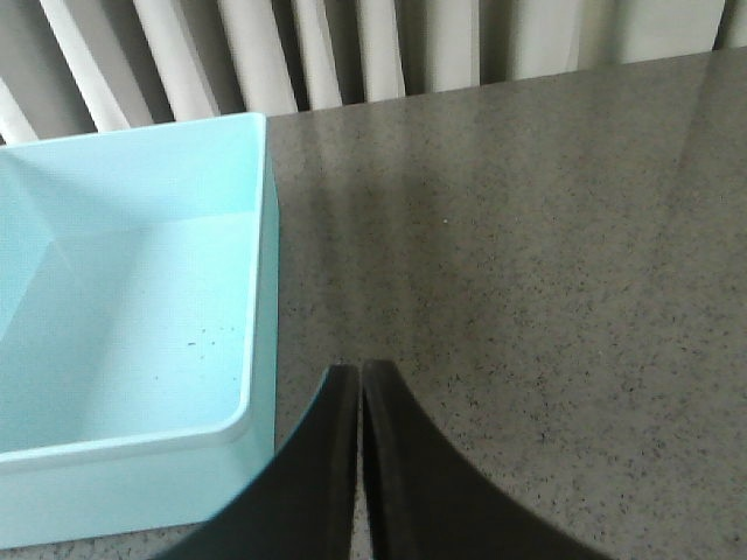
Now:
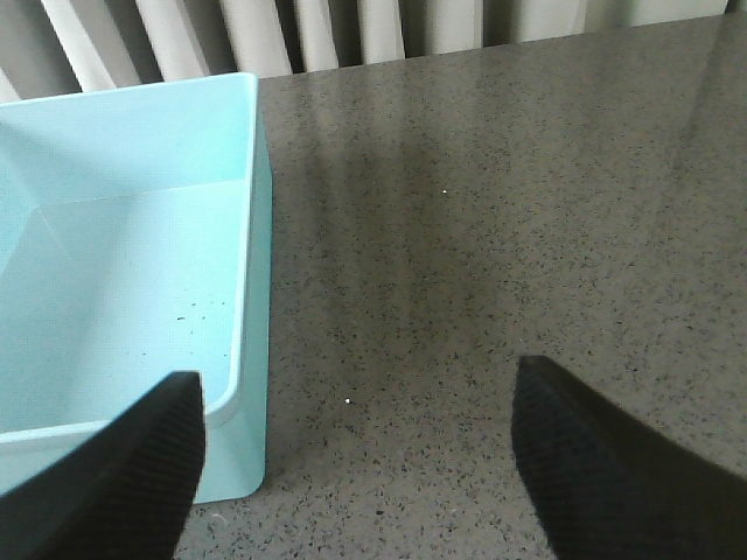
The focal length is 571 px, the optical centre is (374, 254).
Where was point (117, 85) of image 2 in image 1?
[131, 124]
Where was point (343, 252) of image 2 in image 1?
[348, 279]
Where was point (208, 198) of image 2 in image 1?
[218, 230]
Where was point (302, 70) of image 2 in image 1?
[308, 108]
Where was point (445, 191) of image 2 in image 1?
[445, 221]
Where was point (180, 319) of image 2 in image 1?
[191, 344]
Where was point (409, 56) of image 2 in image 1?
[409, 93]
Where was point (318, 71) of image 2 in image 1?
[322, 109]
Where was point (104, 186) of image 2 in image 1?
[118, 219]
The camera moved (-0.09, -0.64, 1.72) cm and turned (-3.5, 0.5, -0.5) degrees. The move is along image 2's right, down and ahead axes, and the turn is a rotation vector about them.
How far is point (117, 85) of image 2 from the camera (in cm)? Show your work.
Match in image 1: (131, 124)
Lens distortion: small
With the camera's turn undone = (131, 124) rotated by (3.5, -0.5, 0.5) degrees = (122, 84)
Parallax in x = 122 - 117 = 5 px, too small to triangulate
Depth by eye: about 65.7 cm
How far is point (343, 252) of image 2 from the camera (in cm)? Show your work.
Match in image 1: (348, 279)
Lens distortion: small
With the camera's turn undone = (348, 279) rotated by (3.5, -0.5, 0.5) degrees = (343, 244)
Parallax in y = 244 - 252 = -8 px, too small to triangulate
Depth by eye: about 45.4 cm
